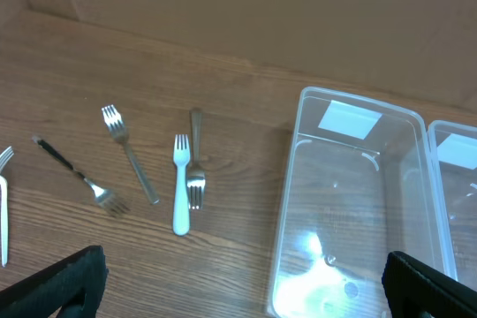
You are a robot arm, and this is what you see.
To be level with the white plastic fork seen at x=181, y=151, the gripper must still advance 337 mm.
The left/right displacement of the metal fork seen at x=113, y=117 relative to the tool tip is 214 mm left.
To line the gripper up with the white plastic fork seen at x=181, y=151, it needs to move 102 mm left.
The metal fork seen at x=113, y=117 lies ahead of the gripper tips, along the gripper axis, by 369 mm.
